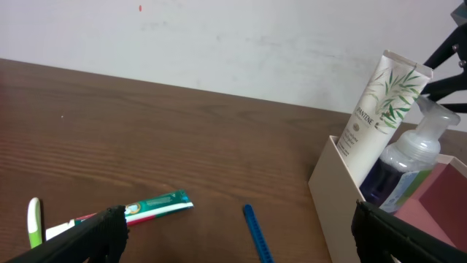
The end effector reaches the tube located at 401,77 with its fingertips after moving 6.5 in right, 0.7 in up and 6.4 in forward.
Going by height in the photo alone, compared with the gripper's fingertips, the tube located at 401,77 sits higher.
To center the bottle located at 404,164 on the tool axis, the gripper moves 7.9 in right and 3.3 in down.
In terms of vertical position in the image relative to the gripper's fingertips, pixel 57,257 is further down.
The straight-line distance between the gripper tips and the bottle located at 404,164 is 10.7 in.
